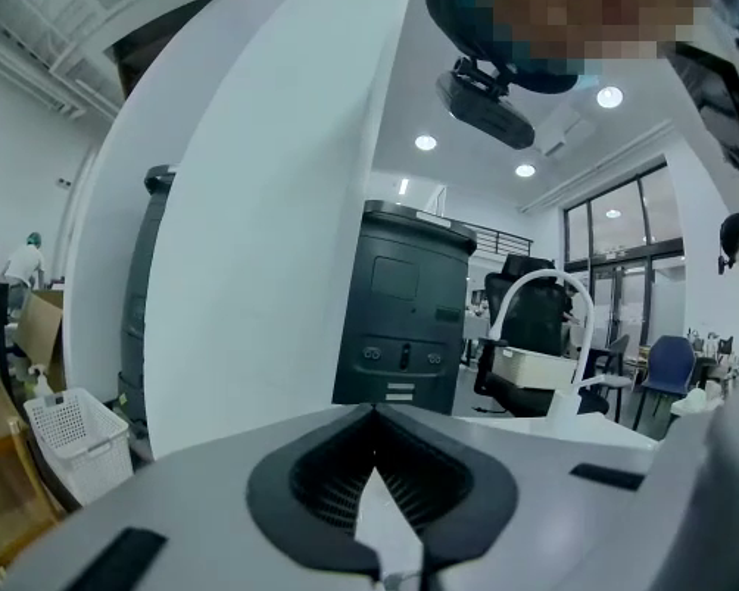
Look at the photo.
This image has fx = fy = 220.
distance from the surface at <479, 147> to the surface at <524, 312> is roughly 5500 millimetres
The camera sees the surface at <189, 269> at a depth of 176 millimetres.
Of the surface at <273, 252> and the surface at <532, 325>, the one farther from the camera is the surface at <532, 325>.
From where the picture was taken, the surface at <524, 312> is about 1092 millimetres away.
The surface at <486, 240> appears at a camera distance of 5686 millimetres.
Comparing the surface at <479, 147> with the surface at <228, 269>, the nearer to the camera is the surface at <228, 269>.
